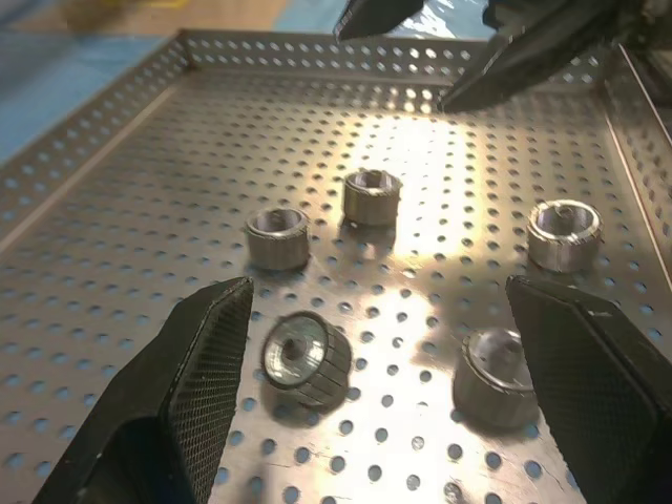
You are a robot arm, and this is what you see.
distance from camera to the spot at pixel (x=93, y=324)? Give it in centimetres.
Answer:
around 20.9cm
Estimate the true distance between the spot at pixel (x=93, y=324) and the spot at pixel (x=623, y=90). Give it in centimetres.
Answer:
around 38.6cm
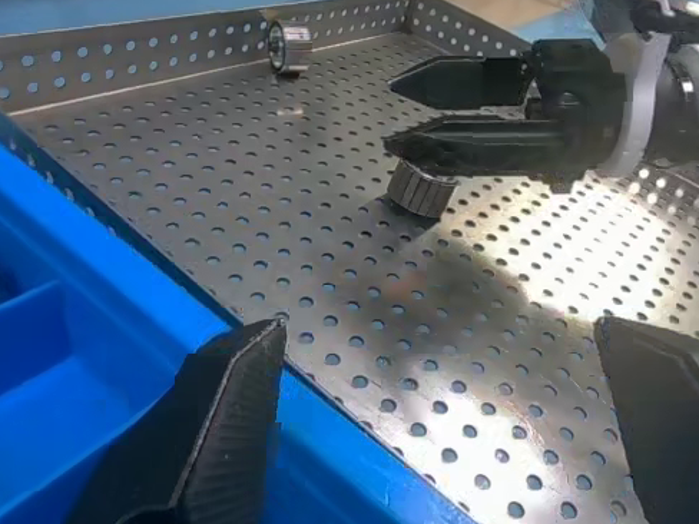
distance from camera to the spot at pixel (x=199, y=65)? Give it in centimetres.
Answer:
around 38.7cm
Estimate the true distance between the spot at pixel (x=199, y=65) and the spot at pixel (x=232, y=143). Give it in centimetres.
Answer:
around 8.8cm
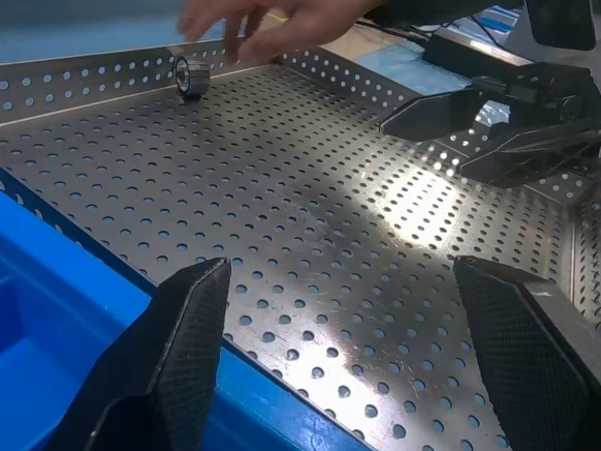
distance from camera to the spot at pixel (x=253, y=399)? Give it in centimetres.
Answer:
around 11.1cm
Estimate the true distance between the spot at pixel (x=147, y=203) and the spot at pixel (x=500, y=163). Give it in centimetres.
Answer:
around 20.3cm
